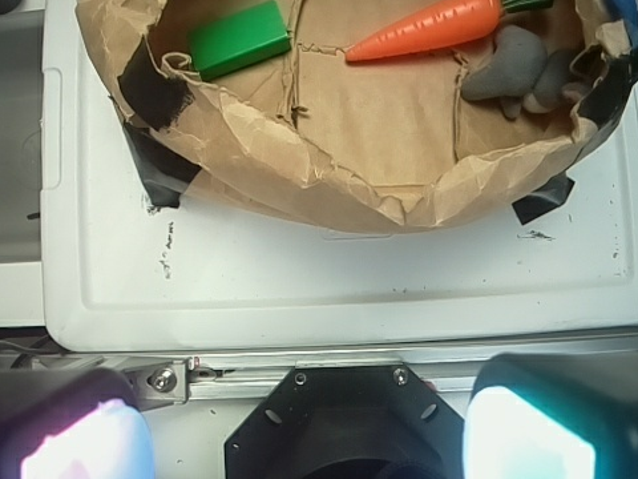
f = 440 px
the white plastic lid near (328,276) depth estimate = 27.6 cm
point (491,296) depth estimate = 27.9 cm
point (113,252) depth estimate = 27.2 cm
